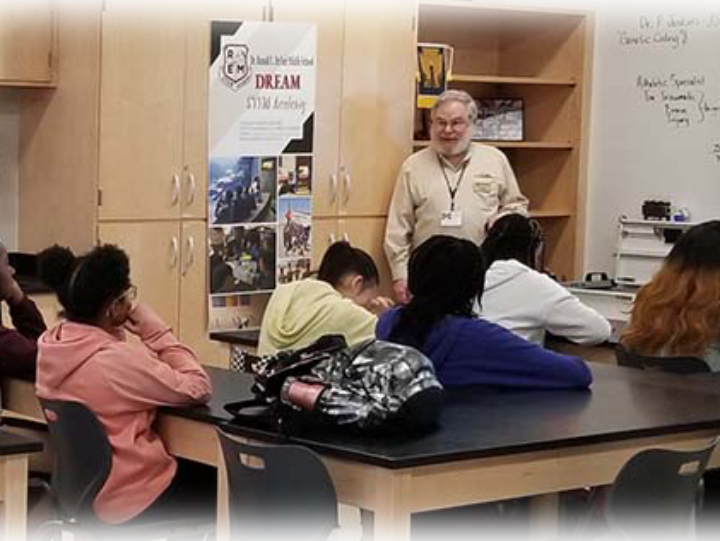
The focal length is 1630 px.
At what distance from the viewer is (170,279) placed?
6.73 meters

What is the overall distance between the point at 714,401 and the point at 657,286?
0.97 meters

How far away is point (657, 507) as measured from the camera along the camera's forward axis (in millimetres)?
3528

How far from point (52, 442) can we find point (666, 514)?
1513 mm

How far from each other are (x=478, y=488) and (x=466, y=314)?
803mm

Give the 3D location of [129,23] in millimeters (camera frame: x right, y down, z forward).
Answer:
(-921, -986, 6502)

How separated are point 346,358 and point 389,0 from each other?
4056 mm

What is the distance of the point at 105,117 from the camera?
6.48 m

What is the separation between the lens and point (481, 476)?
10.9 feet

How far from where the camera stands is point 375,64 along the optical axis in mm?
7261

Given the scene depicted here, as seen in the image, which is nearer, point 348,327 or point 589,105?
point 348,327

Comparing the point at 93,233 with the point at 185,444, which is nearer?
the point at 185,444

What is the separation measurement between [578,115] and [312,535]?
16.1ft

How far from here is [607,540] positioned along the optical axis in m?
3.61

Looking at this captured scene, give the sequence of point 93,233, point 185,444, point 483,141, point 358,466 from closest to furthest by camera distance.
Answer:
1. point 358,466
2. point 185,444
3. point 93,233
4. point 483,141

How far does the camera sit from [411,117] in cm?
743

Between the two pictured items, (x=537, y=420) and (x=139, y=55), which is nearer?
(x=537, y=420)

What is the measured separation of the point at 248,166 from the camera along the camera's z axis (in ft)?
22.7

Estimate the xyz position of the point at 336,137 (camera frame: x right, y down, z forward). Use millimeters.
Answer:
(-106, -585, 7178)

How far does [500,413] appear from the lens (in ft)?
12.2

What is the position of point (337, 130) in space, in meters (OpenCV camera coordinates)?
(-0.10, -0.62, 7.18)

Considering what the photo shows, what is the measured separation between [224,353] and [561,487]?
11.7ft

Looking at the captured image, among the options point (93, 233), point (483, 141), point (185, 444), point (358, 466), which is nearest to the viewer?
point (358, 466)
